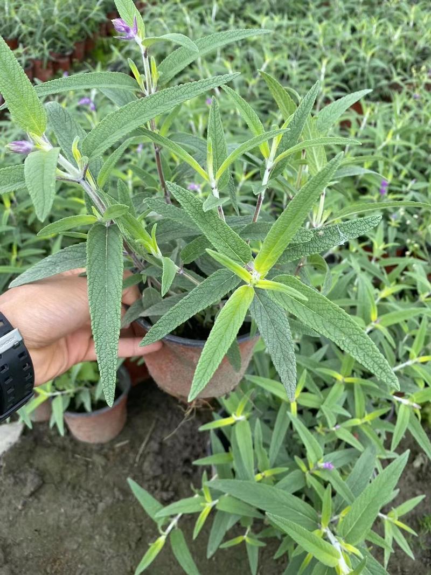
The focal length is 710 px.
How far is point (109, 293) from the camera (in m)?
0.60
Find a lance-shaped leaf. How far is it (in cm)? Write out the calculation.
Position in the image: (105, 299)
Opposite edges: (101, 223), (109, 404)
Size in pixels = sqrt((109 - 101)^2 + (404 - 223)^2) = 181 px
Physical size ≈ 15.2 cm
Distance = focal length * physical size / size in pixels = 710 * 15.2 / 181 = 59.6 cm
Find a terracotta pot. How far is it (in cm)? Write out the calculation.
Position in the image: (186, 362)
Opposite edges: (145, 362), (245, 369)
Size in pixels = sqrt((245 - 145)^2 + (369 - 362)^2) = 100 px
Physical size ≈ 11.4 cm
Distance = focal length * physical size / size in pixels = 710 * 11.4 / 100 = 80.9 cm
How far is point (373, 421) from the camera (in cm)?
96.3
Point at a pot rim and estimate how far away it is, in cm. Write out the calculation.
Position in the image: (187, 339)
Opposite edges: (135, 320), (257, 336)
Size in pixels = sqrt((257 - 135)^2 + (336 - 320)^2) = 123 px
Physical size ≈ 12.4 cm
Distance = focal length * physical size / size in pixels = 710 * 12.4 / 123 = 71.6 cm
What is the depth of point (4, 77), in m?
0.57
